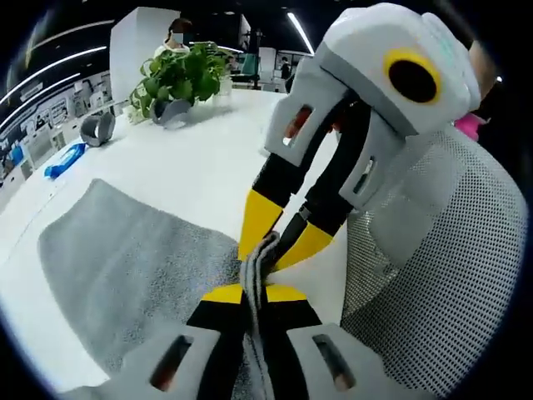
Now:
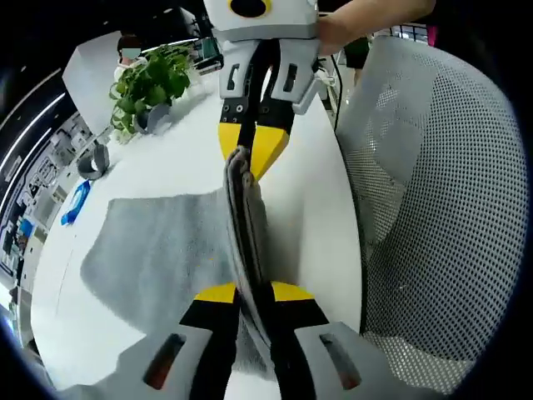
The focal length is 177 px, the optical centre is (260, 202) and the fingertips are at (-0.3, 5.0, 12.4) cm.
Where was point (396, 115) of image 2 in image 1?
[406, 191]
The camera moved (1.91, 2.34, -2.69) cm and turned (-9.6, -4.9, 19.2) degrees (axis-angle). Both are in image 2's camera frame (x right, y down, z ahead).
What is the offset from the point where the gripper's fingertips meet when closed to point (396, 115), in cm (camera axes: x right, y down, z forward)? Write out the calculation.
Match in image 1: (406, 191)
Lens distortion: too large to triangulate
Depth by eye ≈ 13.7 cm
Right of the camera ≈ 15.6 cm
Down from the camera ≈ -10.0 cm
Offset = (right, down, depth) − fingertips = (15.6, -10.0, 13.7) − (-0.3, 5.0, 12.4) = (15.9, -15.0, 1.3) cm
Is that point where the fingertips would close? no
